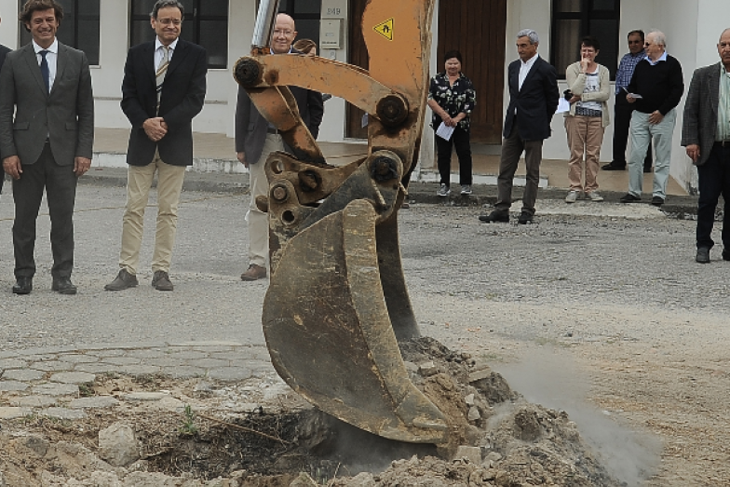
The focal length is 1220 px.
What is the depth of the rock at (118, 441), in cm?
498.0
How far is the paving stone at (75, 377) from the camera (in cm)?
621.9
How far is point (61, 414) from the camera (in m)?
5.568
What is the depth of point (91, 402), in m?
5.777
